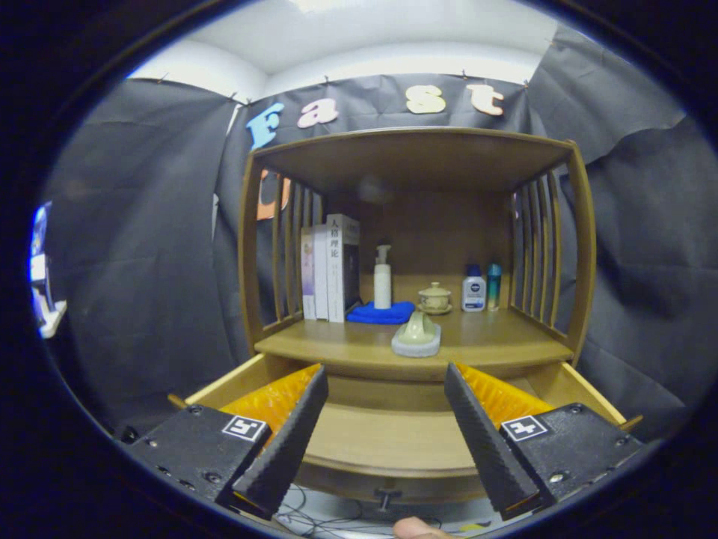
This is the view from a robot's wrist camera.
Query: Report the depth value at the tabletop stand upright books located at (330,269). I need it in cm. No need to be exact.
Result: 52 cm, roughly.
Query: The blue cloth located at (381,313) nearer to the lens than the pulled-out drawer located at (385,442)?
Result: No
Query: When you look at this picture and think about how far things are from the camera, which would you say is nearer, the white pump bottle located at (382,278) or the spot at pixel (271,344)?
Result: It's the spot at pixel (271,344).
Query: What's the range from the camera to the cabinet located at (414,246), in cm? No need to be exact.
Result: 63 cm or so.
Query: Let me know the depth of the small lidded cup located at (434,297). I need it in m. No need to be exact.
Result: The small lidded cup located at (434,297) sits about 0.55 m away.
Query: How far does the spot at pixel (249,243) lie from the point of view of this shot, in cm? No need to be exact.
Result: Approximately 37 cm.
